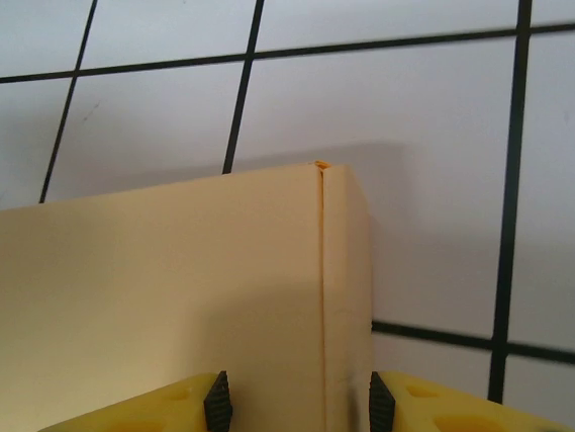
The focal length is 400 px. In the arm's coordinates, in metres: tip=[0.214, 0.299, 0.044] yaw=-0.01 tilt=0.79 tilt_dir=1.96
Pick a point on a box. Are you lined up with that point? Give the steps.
Box: pixel (170, 294)
Going straight down, the gripper lands at: (299, 394)
Error right in the picture ~ -0.036 m
Error up in the picture ~ 0.025 m
Picture right, in the arm's axes = (cos(yaw), sin(yaw)) = (cos(-0.01), sin(-0.01)) = (1.000, -0.010)
Picture up, in the arm's axes = (-sin(yaw), cos(yaw)) = (0.010, 1.000)
Move = error right * picture right + error up * picture up = -0.036 * (1.000, -0.010) + 0.025 * (0.010, 1.000) = (-0.036, 0.025) m
New position = tip + move = (0.214, 0.299) + (-0.036, 0.025) = (0.178, 0.324) m
Length of the move = sqrt((-0.036)**2 + 0.025**2) = 0.044 m
Lined up (within 0.02 m)? 0.044 >= 0.02, so no
